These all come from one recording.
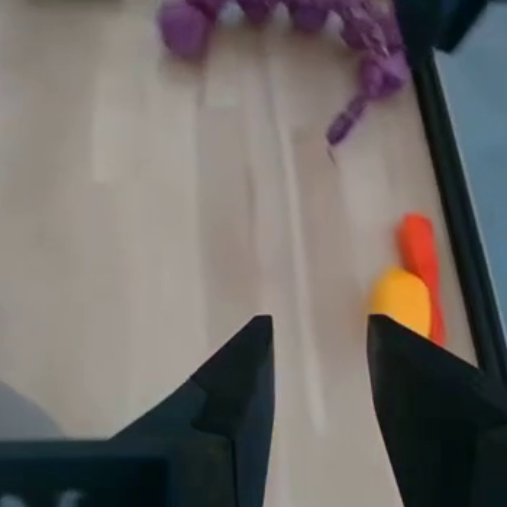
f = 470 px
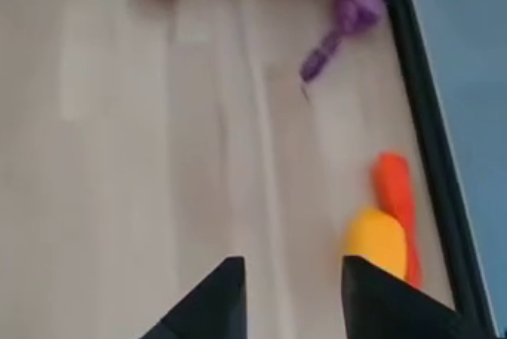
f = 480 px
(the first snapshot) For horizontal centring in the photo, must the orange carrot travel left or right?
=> Left
